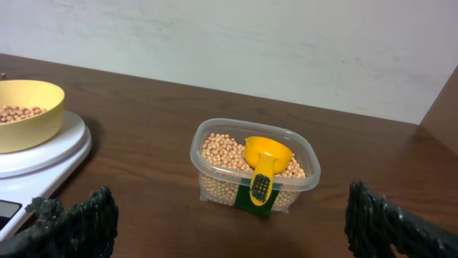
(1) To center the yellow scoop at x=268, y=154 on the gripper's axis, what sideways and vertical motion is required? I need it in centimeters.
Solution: You'd move 6 cm to the right and 10 cm down.
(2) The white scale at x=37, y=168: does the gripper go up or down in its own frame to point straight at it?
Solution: In gripper coordinates, the vertical direction toward the white scale at x=37, y=168 is down.
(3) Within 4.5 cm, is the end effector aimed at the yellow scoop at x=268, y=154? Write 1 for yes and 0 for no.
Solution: 0
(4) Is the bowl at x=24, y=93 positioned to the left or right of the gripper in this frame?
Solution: I'd say left.
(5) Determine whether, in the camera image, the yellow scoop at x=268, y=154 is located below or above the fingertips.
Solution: The yellow scoop at x=268, y=154 appears above the fingertips in the camera image.
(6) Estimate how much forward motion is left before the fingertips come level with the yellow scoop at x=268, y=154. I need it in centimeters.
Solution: Roughly 21 cm.
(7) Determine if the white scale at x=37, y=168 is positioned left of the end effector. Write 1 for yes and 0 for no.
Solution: 1
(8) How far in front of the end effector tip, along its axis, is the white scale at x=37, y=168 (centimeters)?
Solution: 15 cm ahead.
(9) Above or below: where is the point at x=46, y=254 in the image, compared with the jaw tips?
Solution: The point at x=46, y=254 appears below the jaw tips in the image.
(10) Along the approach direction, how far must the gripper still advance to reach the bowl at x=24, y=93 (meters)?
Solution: Close to 0.23 m.
